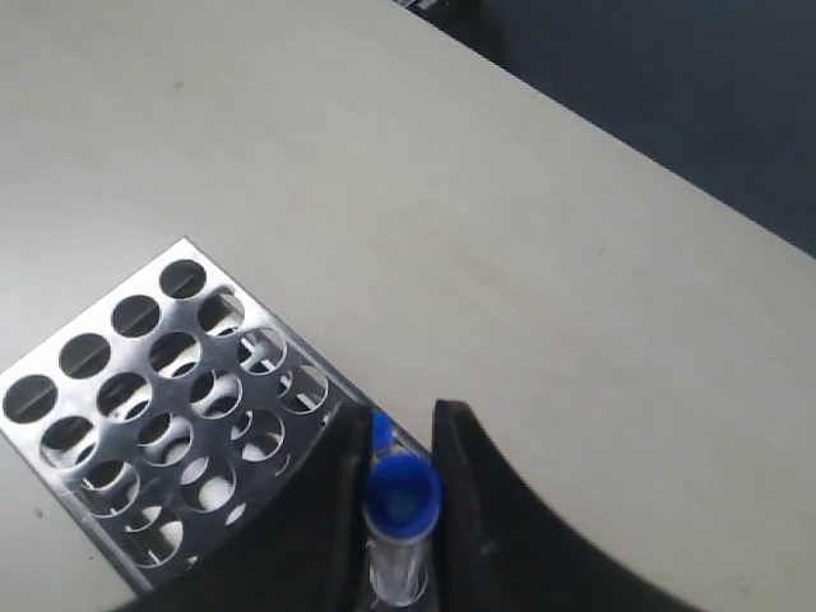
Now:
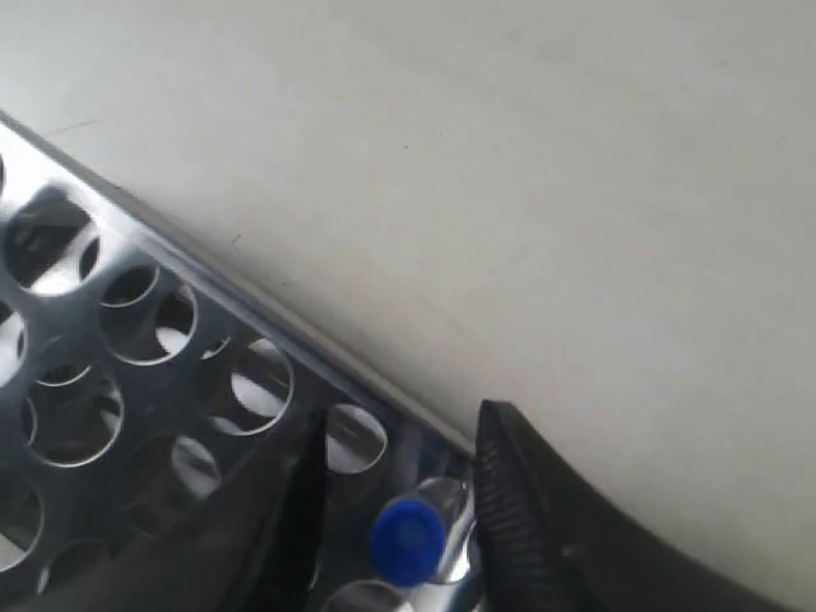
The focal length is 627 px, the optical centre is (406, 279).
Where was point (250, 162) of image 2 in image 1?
[305, 314]
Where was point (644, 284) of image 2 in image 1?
[541, 416]
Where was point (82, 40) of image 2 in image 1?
[220, 238]
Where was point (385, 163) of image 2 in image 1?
[387, 324]
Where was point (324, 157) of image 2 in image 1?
[350, 316]
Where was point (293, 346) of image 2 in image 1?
[332, 375]
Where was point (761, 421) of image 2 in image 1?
[615, 514]
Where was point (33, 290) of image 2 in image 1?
[207, 333]
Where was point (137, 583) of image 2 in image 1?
on the gripper
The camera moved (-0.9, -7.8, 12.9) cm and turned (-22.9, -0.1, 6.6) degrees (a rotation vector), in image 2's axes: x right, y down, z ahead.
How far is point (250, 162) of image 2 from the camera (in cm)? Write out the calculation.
Match in image 1: (305, 314)
Lens distortion: small
With the camera's turn undone = (305, 314) rotated by (22.9, 0.1, -6.6) degrees = (290, 68)
Parallax in y = 68 - 162 = -94 px
Pixels from centre = 68 - 279 = -211 px
Depth = (focal length · move down - pixels from centre · move ahead) / parallax = (627 · (-7.8) - (-211) · 12.9) / (-94) = (-4890.6 - (-2721.9)) / (-94) = -2168.7 / (-94) = 23.1 cm
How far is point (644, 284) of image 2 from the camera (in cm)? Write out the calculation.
Match in image 1: (541, 416)
Lens distortion: small
With the camera's turn undone = (541, 416) rotated by (22.9, 0.1, -6.6) degrees = (542, 146)
Parallax in y = 146 - 284 = -138 px
Pixels from centre = 146 - 279 = -133 px
Depth = (focal length · move down - pixels from centre · move ahead) / parallax = (627 · (-7.8) - (-133) · 12.9) / (-138) = (-4890.6 - (-1715.7)) / (-138) = -3174.9 / (-138) = 23.0 cm
